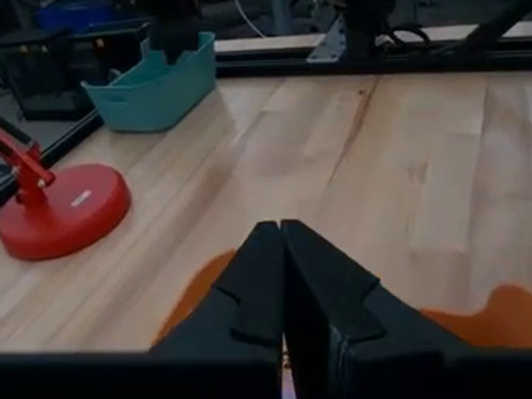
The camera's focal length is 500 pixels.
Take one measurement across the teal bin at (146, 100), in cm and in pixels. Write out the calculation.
True span ≈ 20.1 cm
Edge pixels: (103, 121), (212, 46)
Span in pixels = sqrt((212 - 103)^2 + (121 - 46)^2) = 132 px
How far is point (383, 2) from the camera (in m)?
0.679
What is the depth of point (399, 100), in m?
0.638
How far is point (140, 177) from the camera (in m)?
0.611
